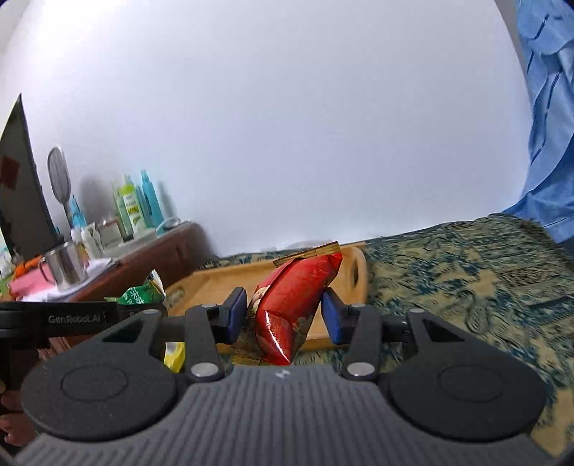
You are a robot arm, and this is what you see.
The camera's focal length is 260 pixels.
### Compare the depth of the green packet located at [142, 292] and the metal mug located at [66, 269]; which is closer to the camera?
green packet

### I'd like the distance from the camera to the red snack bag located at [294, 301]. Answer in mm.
123

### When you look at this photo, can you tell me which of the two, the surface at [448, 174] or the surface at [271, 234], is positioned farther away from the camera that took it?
surface at [271, 234]

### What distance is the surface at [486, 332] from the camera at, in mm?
203

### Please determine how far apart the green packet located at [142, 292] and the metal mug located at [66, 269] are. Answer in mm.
419

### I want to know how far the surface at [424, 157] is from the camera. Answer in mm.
549

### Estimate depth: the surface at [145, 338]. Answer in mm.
67

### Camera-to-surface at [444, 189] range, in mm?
554

